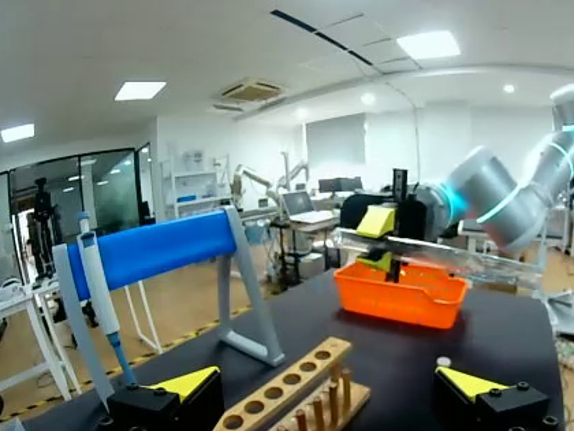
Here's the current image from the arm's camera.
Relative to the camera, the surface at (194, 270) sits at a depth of 4.0m.
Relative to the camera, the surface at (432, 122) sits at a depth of 4.6m.
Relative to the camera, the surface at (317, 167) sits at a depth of 6.6m.
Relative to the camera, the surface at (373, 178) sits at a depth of 5.7m.
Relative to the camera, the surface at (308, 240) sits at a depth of 3.5m.
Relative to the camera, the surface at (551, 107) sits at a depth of 3.2m.
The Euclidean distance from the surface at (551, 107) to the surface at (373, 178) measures 3.9m.
